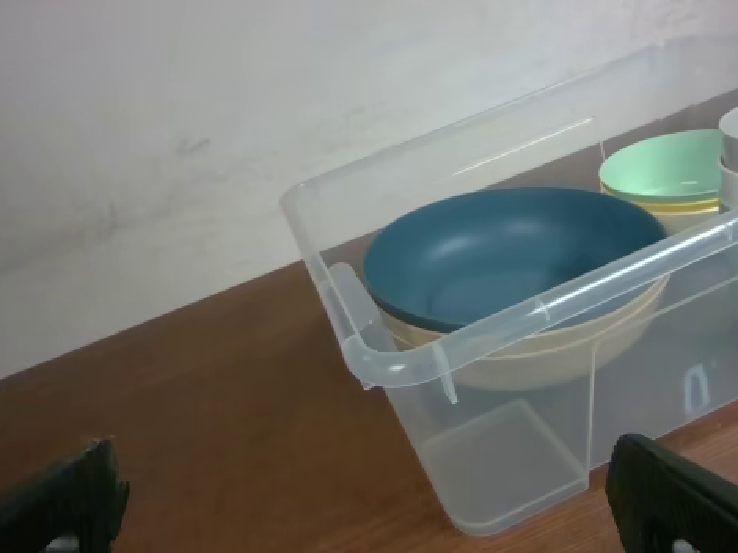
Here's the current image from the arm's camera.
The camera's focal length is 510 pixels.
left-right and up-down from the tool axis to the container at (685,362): right: 152 mm / down: 69 mm
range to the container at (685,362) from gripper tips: 213 mm
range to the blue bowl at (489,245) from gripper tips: 357 mm
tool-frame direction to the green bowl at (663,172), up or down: down
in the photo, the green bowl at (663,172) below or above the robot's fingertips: above
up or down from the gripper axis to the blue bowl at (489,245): down
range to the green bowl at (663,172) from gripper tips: 442 mm
